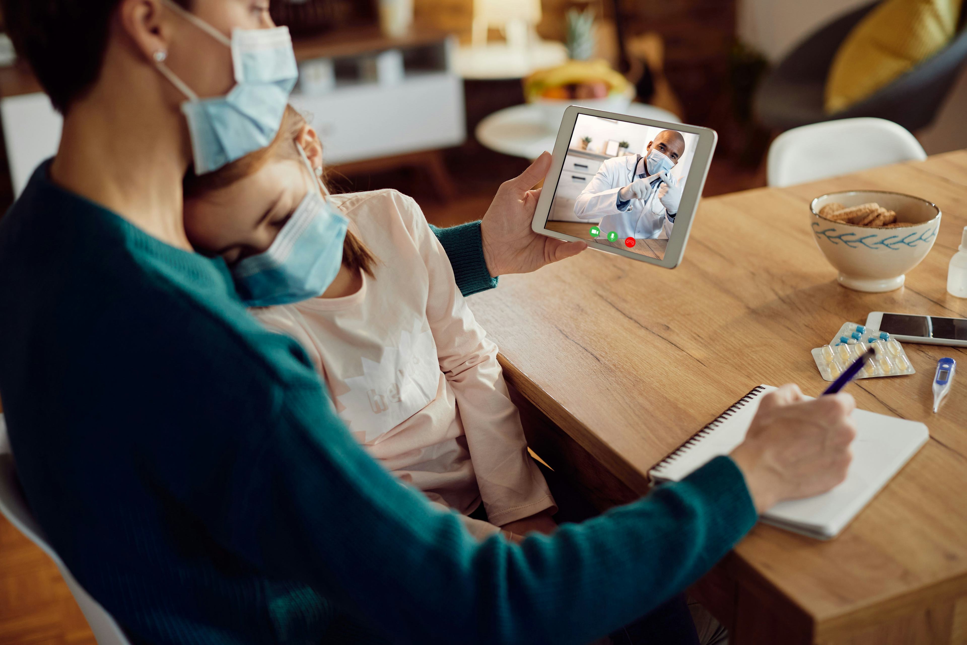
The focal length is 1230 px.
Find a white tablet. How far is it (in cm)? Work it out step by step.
Location: (626, 185)
Edge pixels: (544, 189), (703, 181)
Size in pixels = sqrt((703 - 544)^2 + (189 - 181)^2) = 159 px
True size ≈ 18.5 cm
Depth = focal length * true size / size in pixels = 1230 * 18.5 / 159 = 143.1 cm
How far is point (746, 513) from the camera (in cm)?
114.9
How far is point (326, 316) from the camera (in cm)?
135.6
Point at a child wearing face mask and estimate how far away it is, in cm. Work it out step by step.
Location: (373, 325)
Edge pixels: (240, 160), (544, 531)
Size in pixels = sqrt((544 - 240)^2 + (531 - 160)^2) = 480 px
True size ≈ 54.2 cm
Depth = focal length * true size / size in pixels = 1230 * 54.2 / 480 = 138.9 cm
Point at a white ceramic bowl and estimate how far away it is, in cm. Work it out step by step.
Location: (876, 244)
Edge pixels: (819, 247), (936, 232)
Size in pixels = sqrt((936 - 819)^2 + (247 - 232)^2) = 118 px
True size ≈ 14.7 cm
Depth = focal length * true size / size in pixels = 1230 * 14.7 / 118 = 153.2 cm
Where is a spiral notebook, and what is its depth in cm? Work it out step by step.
Location: (819, 509)
Edge pixels: (653, 468), (902, 466)
Size in pixels = sqrt((902 - 653)^2 + (468 - 466)^2) = 249 px
True size ≈ 25.0 cm
Depth = focal length * true size / size in pixels = 1230 * 25.0 / 249 = 123.5 cm
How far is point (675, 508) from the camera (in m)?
1.144
